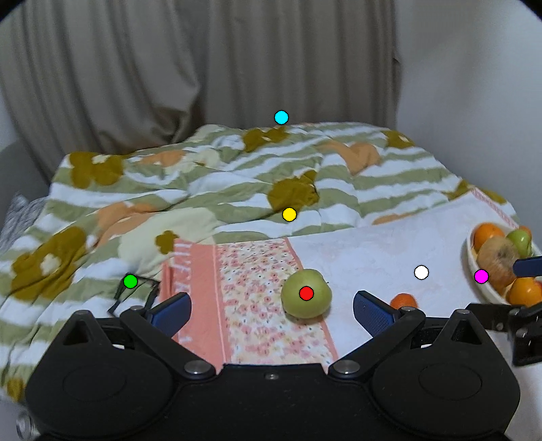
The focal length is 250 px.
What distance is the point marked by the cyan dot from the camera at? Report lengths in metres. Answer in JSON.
{"estimate_m": 1.328}

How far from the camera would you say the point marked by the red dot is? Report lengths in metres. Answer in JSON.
{"estimate_m": 0.257}

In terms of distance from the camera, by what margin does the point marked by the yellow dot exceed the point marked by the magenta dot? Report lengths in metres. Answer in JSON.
{"estimate_m": 0.455}

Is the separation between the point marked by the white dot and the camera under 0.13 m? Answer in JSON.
{"estimate": false}

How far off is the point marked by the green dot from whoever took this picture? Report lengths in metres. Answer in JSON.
{"estimate_m": 0.577}

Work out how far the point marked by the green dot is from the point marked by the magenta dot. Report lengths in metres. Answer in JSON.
{"estimate_m": 0.727}

